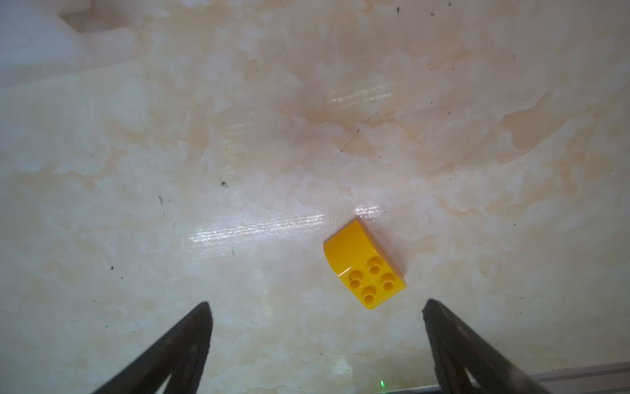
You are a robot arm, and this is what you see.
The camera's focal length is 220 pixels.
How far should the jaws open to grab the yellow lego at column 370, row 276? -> roughly 3.3 cm
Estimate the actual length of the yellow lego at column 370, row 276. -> roughly 5.6 cm
